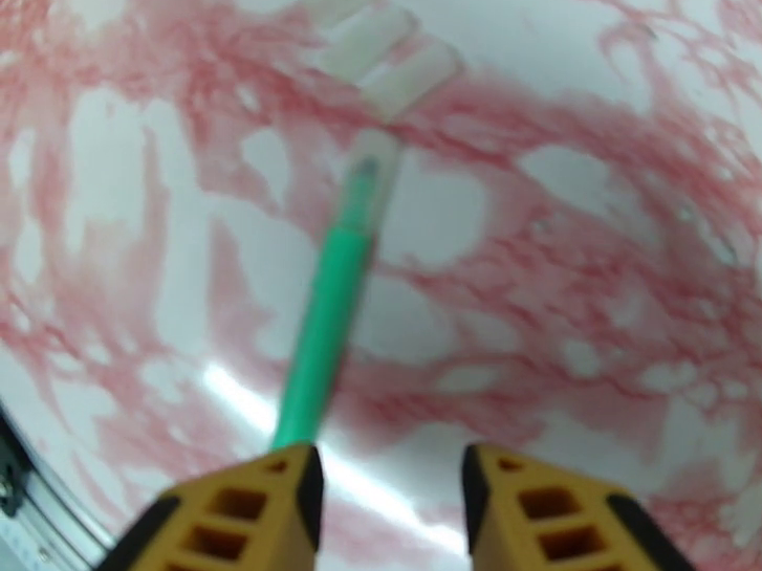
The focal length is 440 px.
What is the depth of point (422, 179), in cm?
15.5
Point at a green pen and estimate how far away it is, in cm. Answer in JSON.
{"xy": [350, 237], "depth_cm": 14.5}
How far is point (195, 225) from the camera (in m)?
0.16
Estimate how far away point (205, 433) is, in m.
0.15
